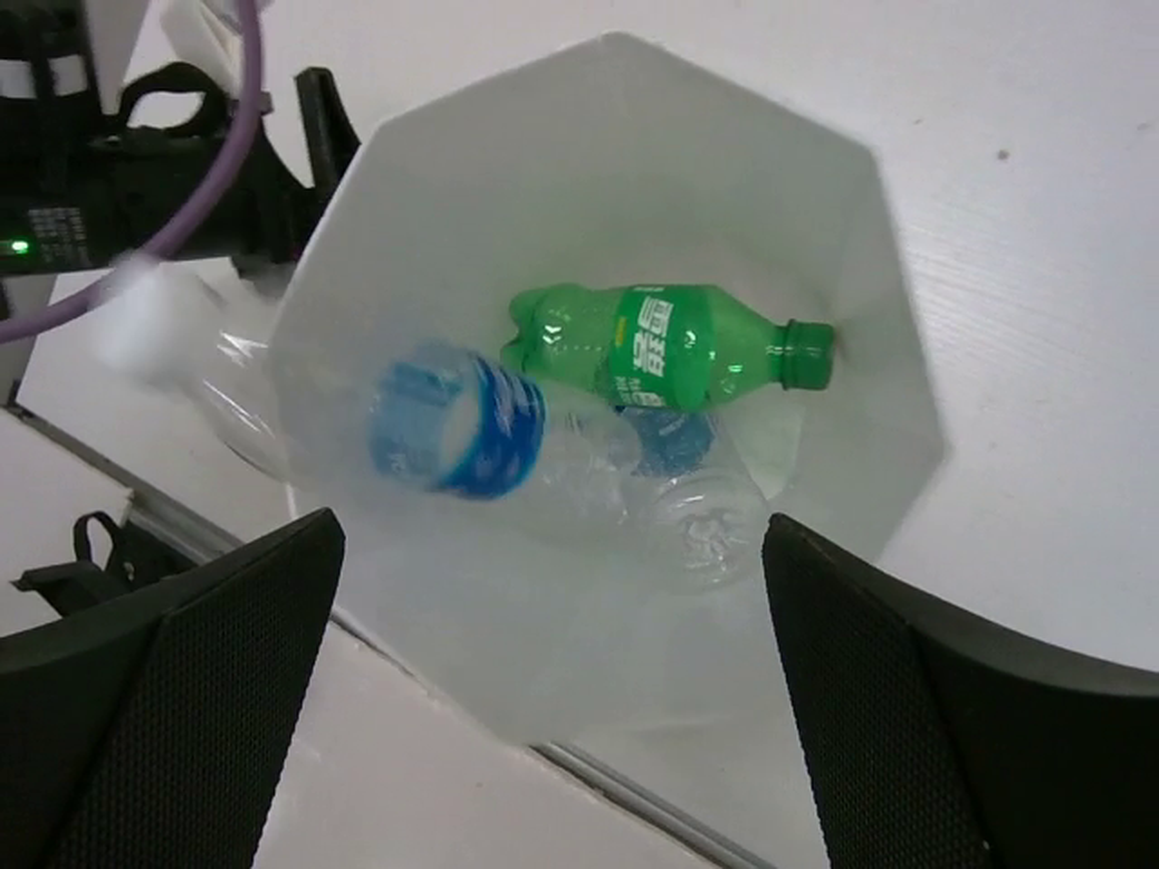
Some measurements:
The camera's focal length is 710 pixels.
The real width of the green bottle is roughly 5.5 cm.
Measured end to end, the green bottle is approximately 16.1 cm.
The green bottle is at a depth of 31.1 cm.
Going straight from the green bottle at column 685, row 348 to the blue label at column 411, row 379 covers 11.8 cm.
